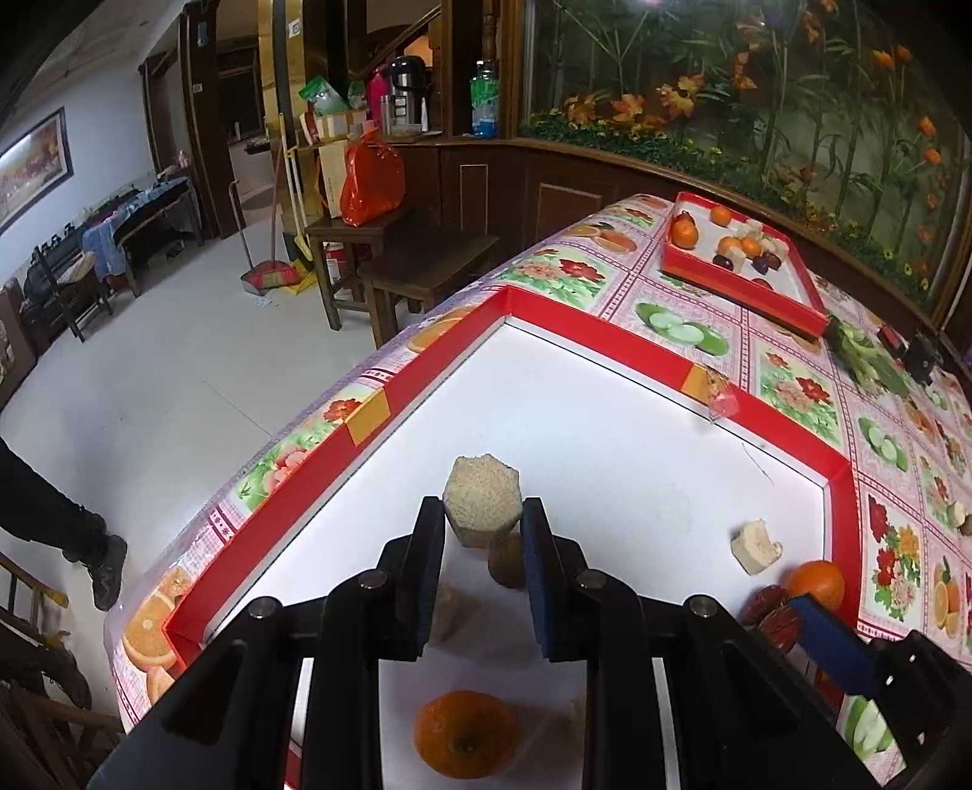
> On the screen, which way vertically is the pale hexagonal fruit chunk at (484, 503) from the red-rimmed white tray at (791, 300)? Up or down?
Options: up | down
down
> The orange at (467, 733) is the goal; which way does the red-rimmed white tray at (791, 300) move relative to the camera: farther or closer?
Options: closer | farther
closer
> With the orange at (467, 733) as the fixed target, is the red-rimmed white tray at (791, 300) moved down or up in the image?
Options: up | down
down
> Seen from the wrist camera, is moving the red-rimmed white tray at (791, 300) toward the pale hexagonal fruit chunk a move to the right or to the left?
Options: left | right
left
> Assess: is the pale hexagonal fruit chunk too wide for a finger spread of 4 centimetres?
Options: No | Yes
No
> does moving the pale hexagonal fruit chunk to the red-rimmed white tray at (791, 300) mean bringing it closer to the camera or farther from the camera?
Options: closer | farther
farther
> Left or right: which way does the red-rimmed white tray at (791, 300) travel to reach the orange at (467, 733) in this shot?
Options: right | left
left
